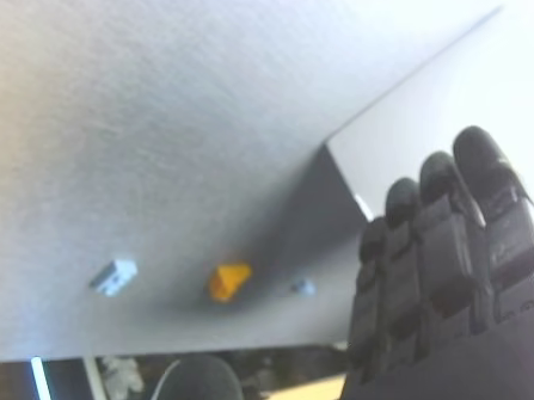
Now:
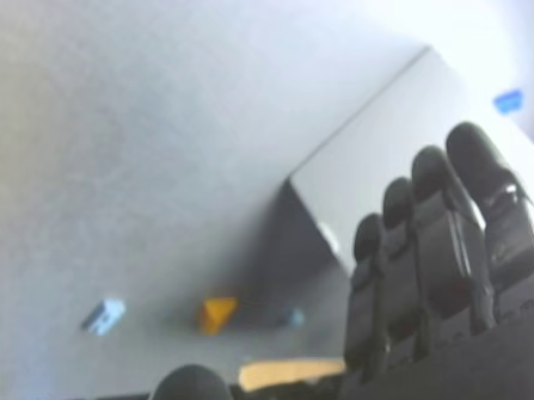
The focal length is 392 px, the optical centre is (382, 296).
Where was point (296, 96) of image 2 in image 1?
[348, 48]
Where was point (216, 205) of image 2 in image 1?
[245, 166]
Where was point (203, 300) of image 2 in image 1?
[217, 265]
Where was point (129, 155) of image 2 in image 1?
[156, 102]
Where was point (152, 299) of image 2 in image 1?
[165, 261]
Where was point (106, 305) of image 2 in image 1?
[117, 265]
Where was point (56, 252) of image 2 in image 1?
[67, 205]
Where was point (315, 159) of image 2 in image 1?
[357, 123]
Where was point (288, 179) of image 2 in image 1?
[325, 143]
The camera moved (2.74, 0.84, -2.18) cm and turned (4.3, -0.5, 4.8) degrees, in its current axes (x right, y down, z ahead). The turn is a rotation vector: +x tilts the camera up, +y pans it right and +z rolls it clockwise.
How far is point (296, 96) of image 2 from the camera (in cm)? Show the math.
Match in image 1: (348, 48)
Lens distortion: small
Corrected for the turn = (348, 48) rotated by (-4.3, 0.5, -4.8) degrees = (334, 91)
Parallax in x = 334 - 296 = 38 px
Pixels from centre = 334 - 382 = -48 px
Depth = (focal length · move right - pixels from centre · move ahead) / parallax = (392 · 2.74 - (-48) · (-2.18)) / 38 = (1074.08 - 104.64) / 38 = 969.44 / 38 = 25.5 cm
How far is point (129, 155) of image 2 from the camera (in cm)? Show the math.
Match in image 1: (156, 102)
Lens distortion: small
Corrected for the turn = (156, 102) rotated by (-4.3, 0.5, -4.8) degrees = (154, 157)
Parallax in x = 154 - 129 = 25 px
Pixels from centre = 154 - 382 = -228 px
Depth = (focal length · move right - pixels from centre · move ahead) / parallax = (392 · 2.74 - (-228) · (-2.18)) / 25 = (1074.08 - 497.04) / 25 = 577.04 / 25 = 23.1 cm
